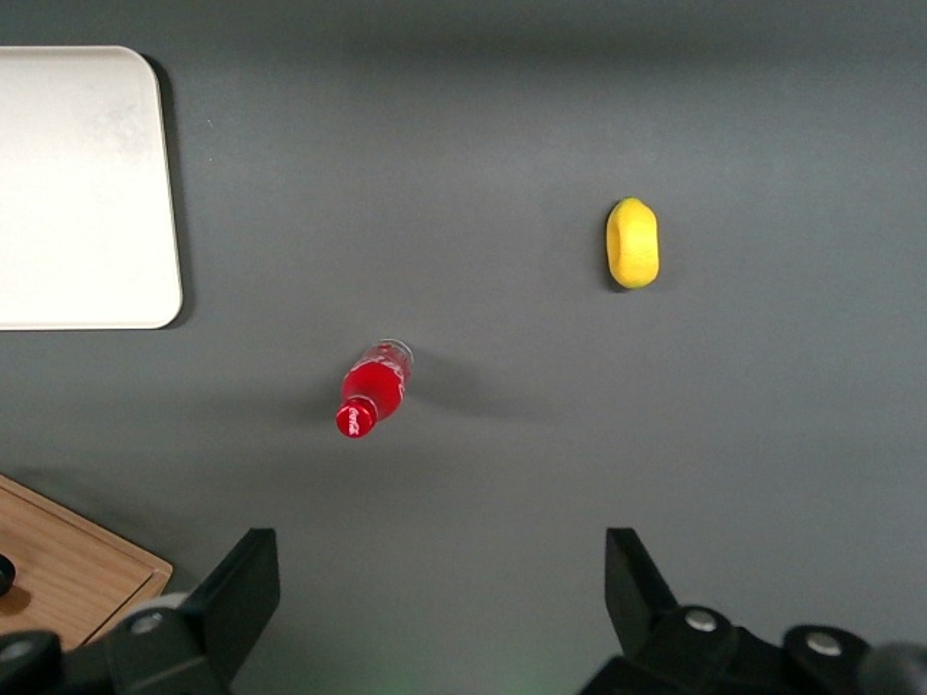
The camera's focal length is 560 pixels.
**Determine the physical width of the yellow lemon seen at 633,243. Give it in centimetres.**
5.3 cm

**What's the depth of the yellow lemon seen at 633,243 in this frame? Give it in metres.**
0.523 m

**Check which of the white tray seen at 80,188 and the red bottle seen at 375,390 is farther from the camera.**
The white tray

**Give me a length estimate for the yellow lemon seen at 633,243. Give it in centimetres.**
8.7 cm

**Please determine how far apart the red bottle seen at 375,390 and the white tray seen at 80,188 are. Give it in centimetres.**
38.6 cm

